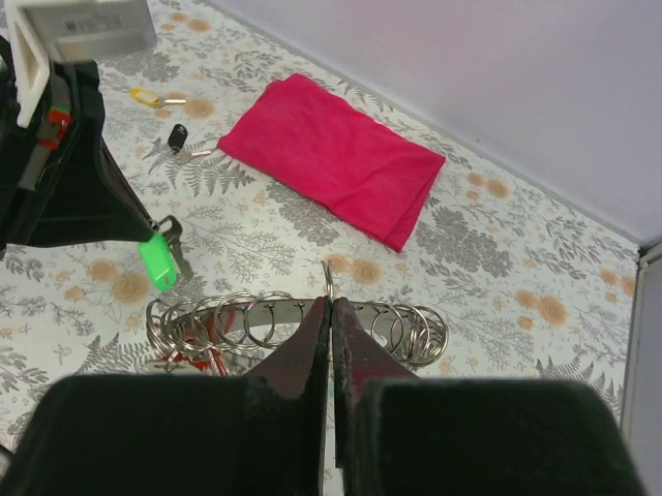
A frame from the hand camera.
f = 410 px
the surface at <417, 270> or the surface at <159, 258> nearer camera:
the surface at <159, 258>
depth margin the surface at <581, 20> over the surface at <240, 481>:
50.4 cm
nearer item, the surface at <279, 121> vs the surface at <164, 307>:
the surface at <164, 307>
